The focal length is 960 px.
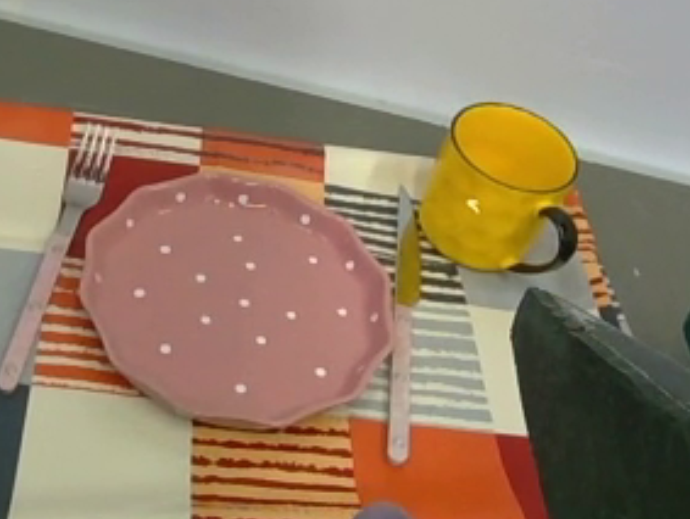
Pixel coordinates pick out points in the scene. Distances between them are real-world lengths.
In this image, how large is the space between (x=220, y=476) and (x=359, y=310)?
149mm

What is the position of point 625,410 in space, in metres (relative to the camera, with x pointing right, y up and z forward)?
(0.031, -0.017, 0.113)

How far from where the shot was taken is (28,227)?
0.599 metres

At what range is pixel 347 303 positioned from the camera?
2.026 ft

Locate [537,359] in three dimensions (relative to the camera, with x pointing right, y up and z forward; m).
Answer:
(0.028, -0.015, 0.146)

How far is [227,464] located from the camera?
52.7cm

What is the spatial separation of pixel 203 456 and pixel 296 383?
0.072 meters

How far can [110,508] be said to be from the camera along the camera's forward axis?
1.605 ft

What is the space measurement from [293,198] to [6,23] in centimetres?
29.3

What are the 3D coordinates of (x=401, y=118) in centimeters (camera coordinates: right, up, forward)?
(4.5, 11.7, 78.8)

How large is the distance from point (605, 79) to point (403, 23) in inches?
6.75

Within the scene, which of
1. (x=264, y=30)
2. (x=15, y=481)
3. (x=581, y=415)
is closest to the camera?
(x=581, y=415)

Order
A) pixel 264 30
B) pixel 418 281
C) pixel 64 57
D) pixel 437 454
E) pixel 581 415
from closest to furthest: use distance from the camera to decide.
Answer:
pixel 581 415 → pixel 437 454 → pixel 418 281 → pixel 64 57 → pixel 264 30

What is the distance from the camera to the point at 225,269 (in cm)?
60.9

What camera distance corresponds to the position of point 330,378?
57.5cm

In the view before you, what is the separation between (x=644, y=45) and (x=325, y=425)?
41.7 centimetres

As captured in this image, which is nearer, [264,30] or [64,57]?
[64,57]

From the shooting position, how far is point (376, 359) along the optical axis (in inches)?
23.04

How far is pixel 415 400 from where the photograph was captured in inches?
23.33

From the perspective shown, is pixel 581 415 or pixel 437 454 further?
pixel 437 454

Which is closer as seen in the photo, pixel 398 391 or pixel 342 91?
pixel 398 391

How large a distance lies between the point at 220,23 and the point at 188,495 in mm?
415

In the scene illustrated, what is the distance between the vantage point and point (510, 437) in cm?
59.4
